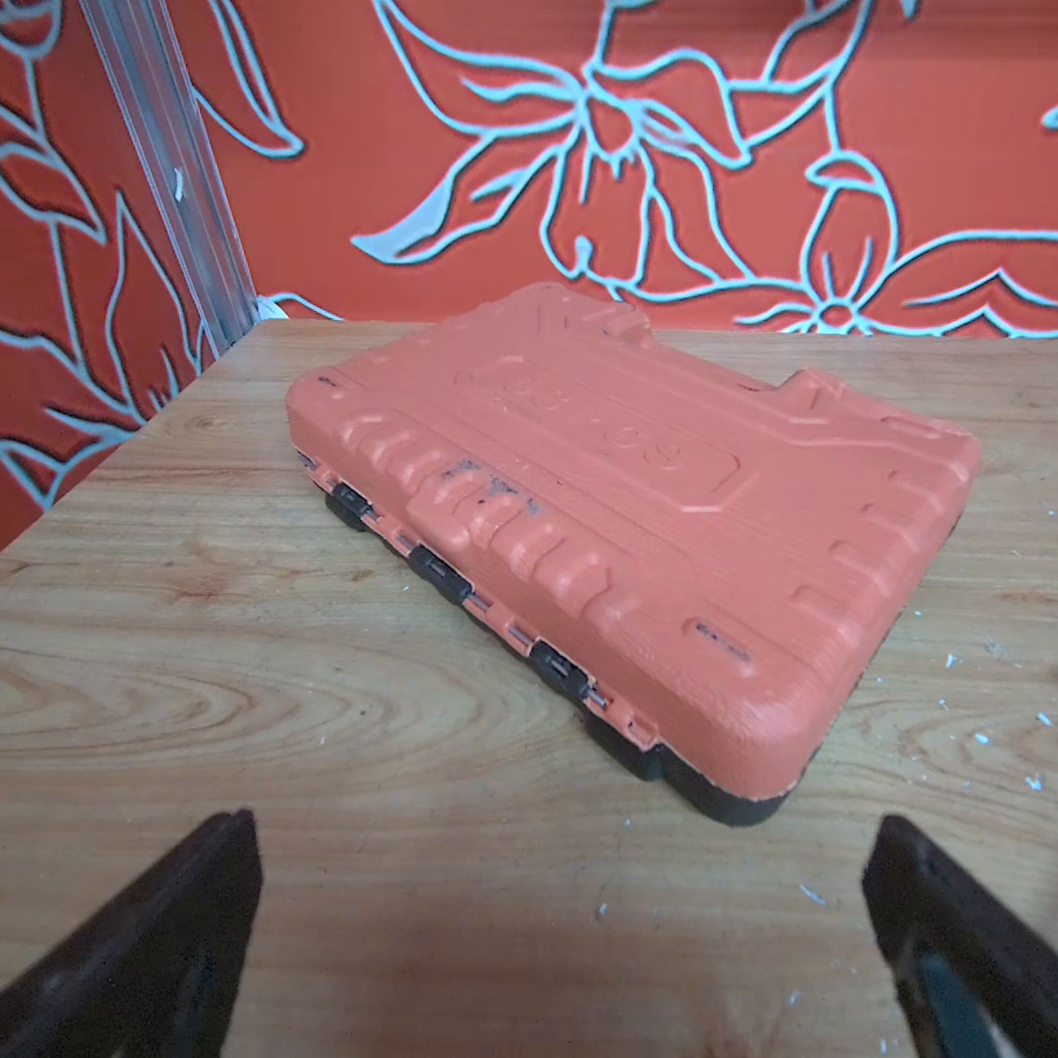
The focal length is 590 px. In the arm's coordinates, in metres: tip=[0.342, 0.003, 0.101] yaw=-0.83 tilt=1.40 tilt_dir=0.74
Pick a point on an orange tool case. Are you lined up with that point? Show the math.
Orange tool case: pixel (629, 514)
Spot straight below the gripper: (572, 1033)
Gap right in the image: about 0.021 m
Gap up in the image: about 0.121 m
Image right, in the arm's axes = (cos(yaw), sin(yaw)) = (cos(-0.83), sin(-0.83)) = (0.675, -0.738)
Image up, in the arm's axes = (-sin(yaw), cos(yaw)) = (0.738, 0.675)
Move = gap right * image right + gap up * image up = 0.021 * (0.675, -0.738) + 0.121 * (0.738, 0.675) = (0.103, 0.066) m
Goal = tip + move = (0.342, 0.003) + (0.103, 0.066) = (0.445, 0.069) m
Length of the move = sqrt(0.103^2 + 0.066^2) = 0.122 m
Lined up (within 0.02 m)? 0.122 >= 0.02, so no
